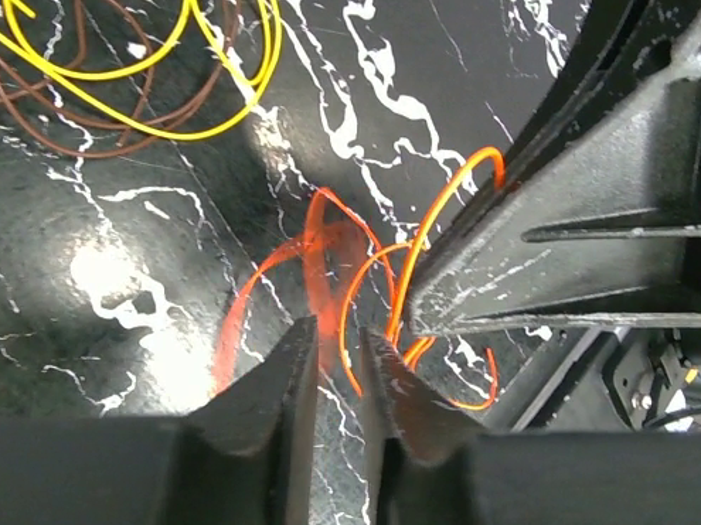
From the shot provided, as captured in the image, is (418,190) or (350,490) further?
(418,190)

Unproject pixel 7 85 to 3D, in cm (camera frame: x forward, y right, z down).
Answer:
(19.7, -12.4, -6.4)

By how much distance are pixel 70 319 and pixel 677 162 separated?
0.670ft

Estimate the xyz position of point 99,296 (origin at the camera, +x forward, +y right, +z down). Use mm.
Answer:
(213, -97, 13)

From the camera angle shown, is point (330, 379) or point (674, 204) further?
point (330, 379)

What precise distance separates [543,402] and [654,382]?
0.108 m

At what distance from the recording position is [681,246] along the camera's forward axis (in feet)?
0.455

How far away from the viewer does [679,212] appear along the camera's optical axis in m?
0.133

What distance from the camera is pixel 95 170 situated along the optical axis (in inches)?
8.38

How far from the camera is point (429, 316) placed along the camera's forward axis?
0.136m

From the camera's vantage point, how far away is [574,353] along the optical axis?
1.226ft

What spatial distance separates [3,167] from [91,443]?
0.201m

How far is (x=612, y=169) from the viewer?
4.95 inches

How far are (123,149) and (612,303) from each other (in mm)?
179

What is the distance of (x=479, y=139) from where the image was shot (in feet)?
1.065

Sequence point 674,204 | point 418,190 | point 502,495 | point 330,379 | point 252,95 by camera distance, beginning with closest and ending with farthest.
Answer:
point 502,495 < point 674,204 < point 252,95 < point 330,379 < point 418,190

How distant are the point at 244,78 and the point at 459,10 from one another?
145 millimetres

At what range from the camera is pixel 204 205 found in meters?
0.236

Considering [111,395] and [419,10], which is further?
[419,10]

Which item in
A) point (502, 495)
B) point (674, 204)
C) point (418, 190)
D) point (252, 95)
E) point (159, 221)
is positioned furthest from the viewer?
point (418, 190)

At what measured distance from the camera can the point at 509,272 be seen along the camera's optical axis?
0.440ft

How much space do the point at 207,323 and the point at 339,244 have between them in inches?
2.96

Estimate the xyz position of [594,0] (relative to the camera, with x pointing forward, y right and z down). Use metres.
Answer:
(0.140, 0.062, -0.067)
